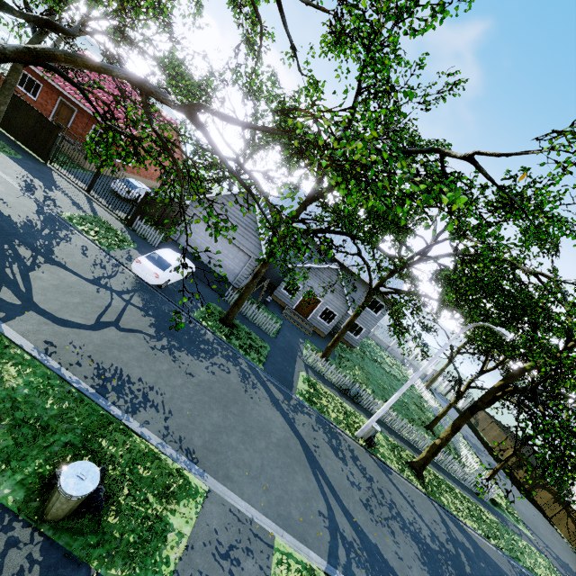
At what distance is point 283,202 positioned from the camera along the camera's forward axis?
27672mm

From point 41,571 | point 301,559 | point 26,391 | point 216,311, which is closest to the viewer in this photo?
point 41,571

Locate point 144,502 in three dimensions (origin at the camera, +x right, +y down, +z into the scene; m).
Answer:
(-3.28, 4.90, 6.58)

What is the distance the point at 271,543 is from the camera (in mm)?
7789

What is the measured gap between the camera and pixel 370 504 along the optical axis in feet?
38.4

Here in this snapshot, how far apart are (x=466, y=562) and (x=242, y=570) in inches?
474

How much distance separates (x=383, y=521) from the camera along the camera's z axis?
37.3ft

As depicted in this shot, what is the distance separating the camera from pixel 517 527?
1939cm

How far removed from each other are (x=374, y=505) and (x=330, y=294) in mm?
15562

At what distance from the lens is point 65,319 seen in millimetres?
9523

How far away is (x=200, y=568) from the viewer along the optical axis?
20.5ft

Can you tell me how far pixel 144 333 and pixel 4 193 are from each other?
31.4 ft

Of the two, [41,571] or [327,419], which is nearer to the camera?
[41,571]

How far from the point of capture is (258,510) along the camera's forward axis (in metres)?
8.37

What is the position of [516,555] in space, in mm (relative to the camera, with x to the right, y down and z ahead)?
(12576, 14759, 15875)

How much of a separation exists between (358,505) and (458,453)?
17553mm

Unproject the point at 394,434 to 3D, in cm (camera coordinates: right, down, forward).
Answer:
(695, 954, 1878)

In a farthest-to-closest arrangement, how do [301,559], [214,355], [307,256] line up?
[307,256], [214,355], [301,559]

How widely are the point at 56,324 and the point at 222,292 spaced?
418 inches

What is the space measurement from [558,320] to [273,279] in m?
20.8

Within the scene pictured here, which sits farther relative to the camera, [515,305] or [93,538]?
[515,305]

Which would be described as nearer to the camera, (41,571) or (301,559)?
(41,571)

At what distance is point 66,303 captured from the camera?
1009cm
